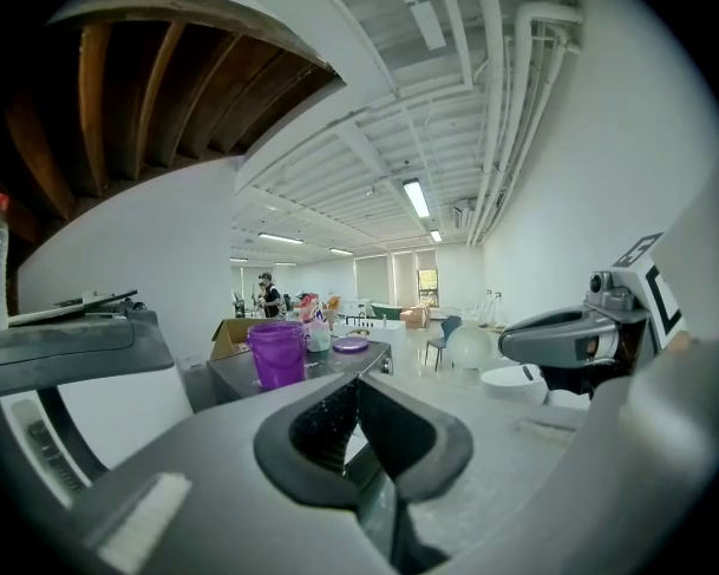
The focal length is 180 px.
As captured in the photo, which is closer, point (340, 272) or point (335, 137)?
point (335, 137)

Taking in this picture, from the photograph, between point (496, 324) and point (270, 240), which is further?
point (270, 240)

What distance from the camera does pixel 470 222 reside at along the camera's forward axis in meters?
3.18

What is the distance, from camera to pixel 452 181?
2165 mm

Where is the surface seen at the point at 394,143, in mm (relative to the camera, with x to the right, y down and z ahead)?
(380, -1511, 1551)

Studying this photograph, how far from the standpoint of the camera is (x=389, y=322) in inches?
136.73

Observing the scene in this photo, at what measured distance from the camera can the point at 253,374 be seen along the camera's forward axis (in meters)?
0.48

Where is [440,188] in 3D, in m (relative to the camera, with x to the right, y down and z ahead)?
(1.244, -1.505, 2.375)

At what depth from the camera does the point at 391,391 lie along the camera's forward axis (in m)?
0.09

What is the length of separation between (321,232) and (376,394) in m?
4.35

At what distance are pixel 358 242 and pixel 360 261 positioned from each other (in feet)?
1.79

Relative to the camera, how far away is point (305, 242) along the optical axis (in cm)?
419.9

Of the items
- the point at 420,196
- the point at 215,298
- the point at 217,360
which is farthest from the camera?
the point at 420,196

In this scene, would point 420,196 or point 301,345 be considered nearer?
point 301,345

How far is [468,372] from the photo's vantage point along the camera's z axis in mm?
2283

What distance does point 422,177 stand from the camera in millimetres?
2056

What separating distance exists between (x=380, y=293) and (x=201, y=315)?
3.98 meters

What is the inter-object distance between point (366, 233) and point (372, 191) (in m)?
2.40

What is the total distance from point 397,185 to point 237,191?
2035mm

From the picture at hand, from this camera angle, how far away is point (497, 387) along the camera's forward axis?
1.24 meters

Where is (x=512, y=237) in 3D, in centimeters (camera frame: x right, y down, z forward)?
(235.0, -75.1, 219.7)

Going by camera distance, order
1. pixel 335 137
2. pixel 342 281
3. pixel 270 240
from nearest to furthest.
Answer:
pixel 335 137 → pixel 270 240 → pixel 342 281

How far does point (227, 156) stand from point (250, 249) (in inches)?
127.97
